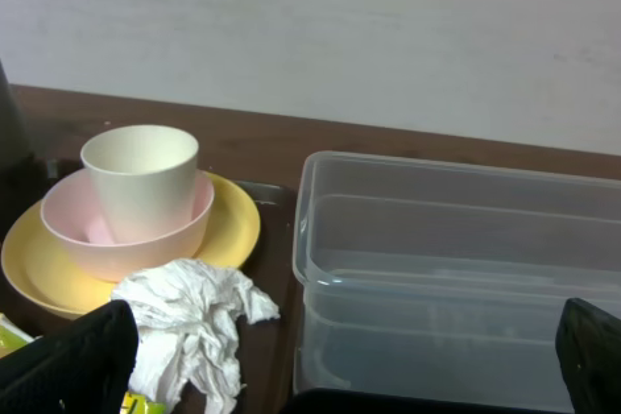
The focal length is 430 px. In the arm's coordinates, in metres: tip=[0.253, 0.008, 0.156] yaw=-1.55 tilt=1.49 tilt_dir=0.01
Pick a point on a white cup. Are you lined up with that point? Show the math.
White cup: pixel (139, 157)
Going straight down, the gripper lands: below the picture
Offset right in the picture: about -0.143 m
Offset up in the picture: about 0.218 m
Picture right, in the arm's axes = (cos(yaw), sin(yaw)) = (cos(-1.55), sin(-1.55)) = (0.021, -1.000)
Picture up, in the arm's axes = (-sin(yaw), cos(yaw)) = (1.000, 0.021)
Move = offset right * picture right + offset up * picture up = -0.143 * (0.021, -1.000) + 0.218 * (1.000, 0.021) = (0.215, 0.148) m
Goal = tip + move = (0.253, 0.008) + (0.215, 0.148) = (0.468, 0.156) m
Distance to move = sqrt(0.215^2 + 0.148^2) = 0.261 m
Lined up (within 0.02 m)? 0.261 >= 0.02, so no
